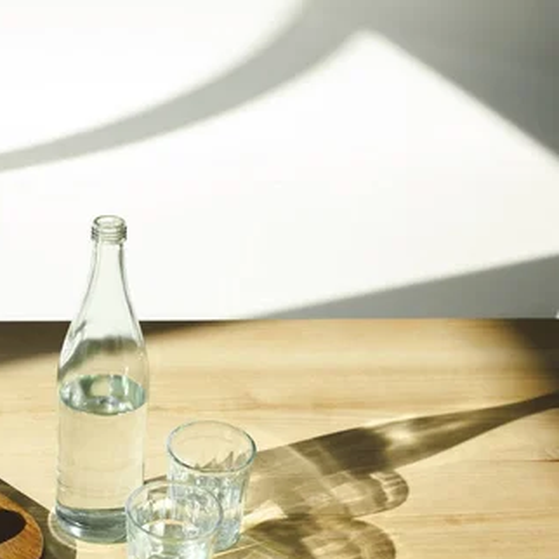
width of the glass bottle located at x=101, y=400 in scene (m)	0.07
est. length of the glass bottle located at x=101, y=400 (m)	0.27
the short drinking glass located at x=169, y=549 z distance from camera (m)	1.55
